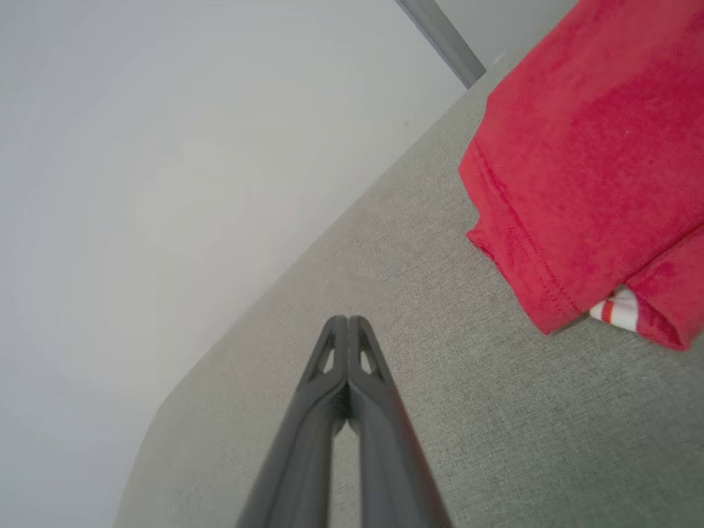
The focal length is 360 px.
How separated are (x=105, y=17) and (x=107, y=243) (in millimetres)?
324

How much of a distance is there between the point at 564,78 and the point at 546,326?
0.424 ft

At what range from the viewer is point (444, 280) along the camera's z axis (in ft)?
0.803

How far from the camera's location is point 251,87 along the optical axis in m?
0.533

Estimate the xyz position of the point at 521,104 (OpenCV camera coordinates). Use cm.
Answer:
(9.7, -9.1, 20.6)

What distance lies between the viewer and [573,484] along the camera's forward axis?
0.465ft

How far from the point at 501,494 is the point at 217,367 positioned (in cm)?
44.1

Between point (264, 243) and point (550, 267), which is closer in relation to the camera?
point (550, 267)

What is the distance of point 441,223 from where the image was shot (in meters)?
0.278

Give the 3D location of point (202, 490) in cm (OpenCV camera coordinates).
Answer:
(-15.2, 22.9, 35.7)

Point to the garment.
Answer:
(638, 161)

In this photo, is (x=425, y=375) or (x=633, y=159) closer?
(x=633, y=159)

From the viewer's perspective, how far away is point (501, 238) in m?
0.191

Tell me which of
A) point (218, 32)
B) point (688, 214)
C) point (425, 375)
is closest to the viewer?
point (688, 214)

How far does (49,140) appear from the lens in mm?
517

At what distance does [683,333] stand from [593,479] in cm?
6.5

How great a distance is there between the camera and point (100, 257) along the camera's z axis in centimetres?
58.1

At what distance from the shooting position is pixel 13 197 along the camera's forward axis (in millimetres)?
541
